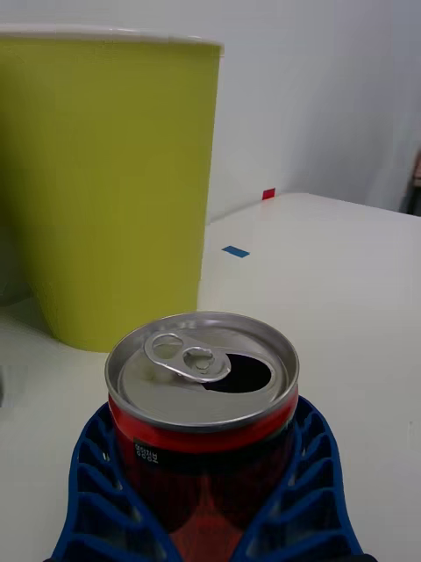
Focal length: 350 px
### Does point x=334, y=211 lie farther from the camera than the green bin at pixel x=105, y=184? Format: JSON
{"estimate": true}

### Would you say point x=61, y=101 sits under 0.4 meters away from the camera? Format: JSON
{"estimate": true}

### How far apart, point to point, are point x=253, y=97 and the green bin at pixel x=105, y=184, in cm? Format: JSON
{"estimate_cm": 42.7}

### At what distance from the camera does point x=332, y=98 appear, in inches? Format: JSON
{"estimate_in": 28.2}

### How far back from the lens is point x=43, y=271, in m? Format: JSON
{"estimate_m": 0.267}

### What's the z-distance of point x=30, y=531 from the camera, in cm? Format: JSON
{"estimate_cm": 18.0}

